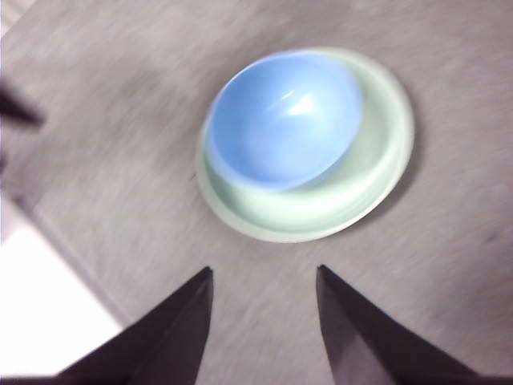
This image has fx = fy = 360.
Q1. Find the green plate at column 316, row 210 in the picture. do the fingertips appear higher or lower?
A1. Lower.

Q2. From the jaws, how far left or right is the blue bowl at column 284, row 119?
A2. Right: 2.1 cm.

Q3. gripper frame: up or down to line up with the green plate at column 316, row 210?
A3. Down.

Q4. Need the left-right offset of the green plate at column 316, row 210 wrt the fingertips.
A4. Right: 4.8 cm.

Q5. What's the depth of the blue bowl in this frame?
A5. 36.8 cm.

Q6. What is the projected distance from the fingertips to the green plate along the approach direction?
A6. 19.6 cm.

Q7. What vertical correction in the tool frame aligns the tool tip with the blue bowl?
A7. Up: 0.7 cm.

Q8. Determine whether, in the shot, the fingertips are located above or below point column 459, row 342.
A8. Above.

